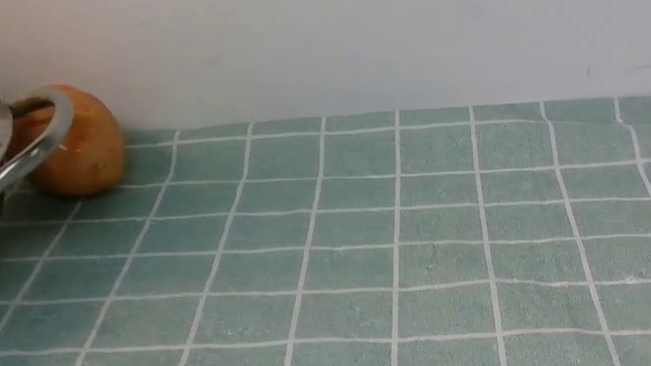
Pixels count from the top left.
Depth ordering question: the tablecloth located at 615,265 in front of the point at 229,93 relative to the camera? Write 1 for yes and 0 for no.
1
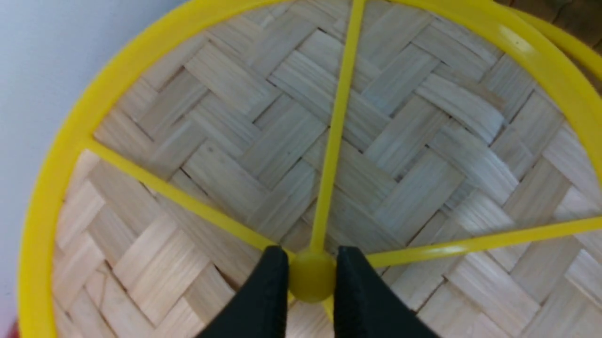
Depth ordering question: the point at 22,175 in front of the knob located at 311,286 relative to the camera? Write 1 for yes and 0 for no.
0
